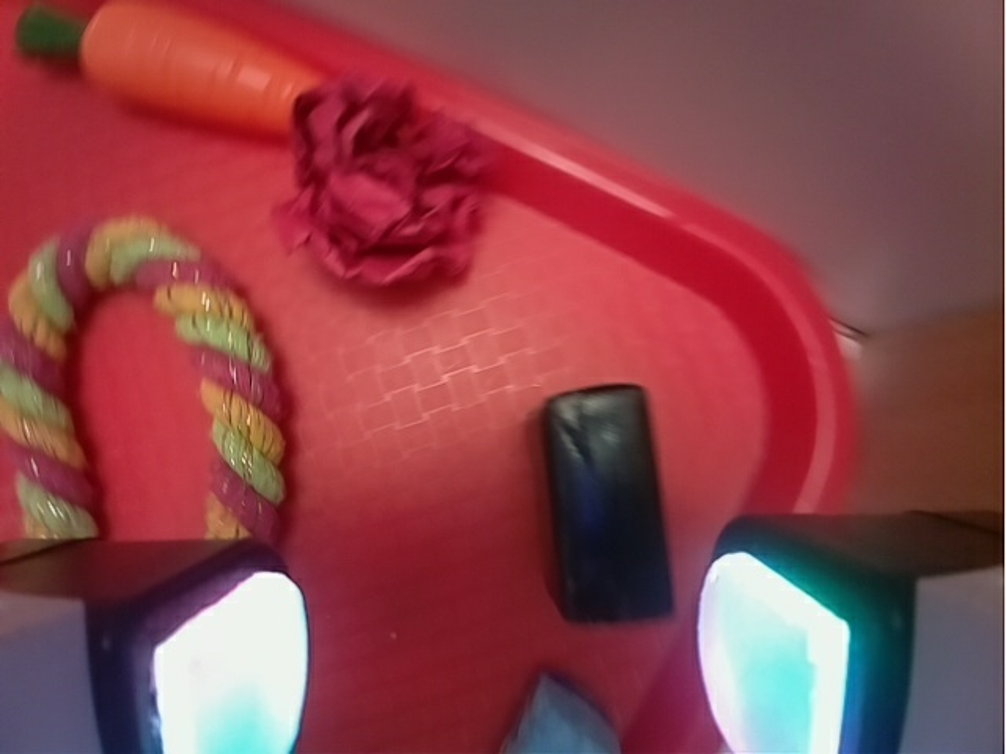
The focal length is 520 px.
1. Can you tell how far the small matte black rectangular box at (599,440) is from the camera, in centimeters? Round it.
10 cm, roughly.
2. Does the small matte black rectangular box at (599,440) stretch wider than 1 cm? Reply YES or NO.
YES
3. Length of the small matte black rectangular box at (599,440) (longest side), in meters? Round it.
around 0.05 m
